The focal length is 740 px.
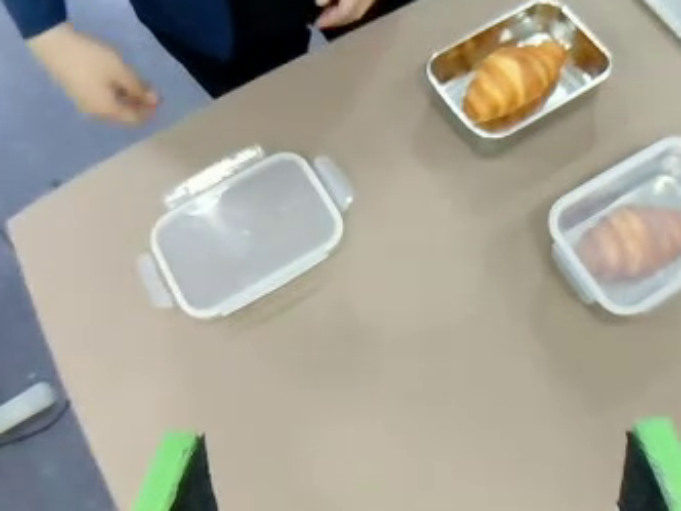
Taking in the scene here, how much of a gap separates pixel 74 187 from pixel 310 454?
404 millimetres

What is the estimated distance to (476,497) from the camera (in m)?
0.648

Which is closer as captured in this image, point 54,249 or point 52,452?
point 54,249

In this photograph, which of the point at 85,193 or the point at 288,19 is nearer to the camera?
the point at 85,193

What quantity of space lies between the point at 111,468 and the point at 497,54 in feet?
1.932

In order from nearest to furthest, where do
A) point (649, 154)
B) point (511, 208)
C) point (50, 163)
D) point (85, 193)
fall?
point (649, 154), point (511, 208), point (85, 193), point (50, 163)

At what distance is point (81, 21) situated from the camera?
2.097 m

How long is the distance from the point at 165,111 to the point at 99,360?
1307 mm

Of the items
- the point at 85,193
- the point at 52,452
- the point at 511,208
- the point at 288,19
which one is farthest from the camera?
the point at 52,452

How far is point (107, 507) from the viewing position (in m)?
1.570

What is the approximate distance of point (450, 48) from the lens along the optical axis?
77.1 centimetres

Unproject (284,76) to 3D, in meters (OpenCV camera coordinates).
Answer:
(-0.067, -0.204, 0.838)

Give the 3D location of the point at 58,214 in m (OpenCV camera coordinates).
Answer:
(-0.322, -0.045, 0.807)

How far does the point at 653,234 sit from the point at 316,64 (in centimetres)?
42.1

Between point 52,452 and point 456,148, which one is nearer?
point 456,148

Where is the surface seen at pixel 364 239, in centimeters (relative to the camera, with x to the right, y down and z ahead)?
(2.4, -1.7, 75.5)

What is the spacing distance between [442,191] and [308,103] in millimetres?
185

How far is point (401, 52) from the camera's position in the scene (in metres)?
0.840

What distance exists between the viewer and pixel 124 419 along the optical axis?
71.1 cm

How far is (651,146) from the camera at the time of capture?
2.490ft

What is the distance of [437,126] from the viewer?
79.6 centimetres

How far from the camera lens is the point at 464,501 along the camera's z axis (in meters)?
0.648

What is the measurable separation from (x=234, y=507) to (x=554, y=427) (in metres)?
0.309
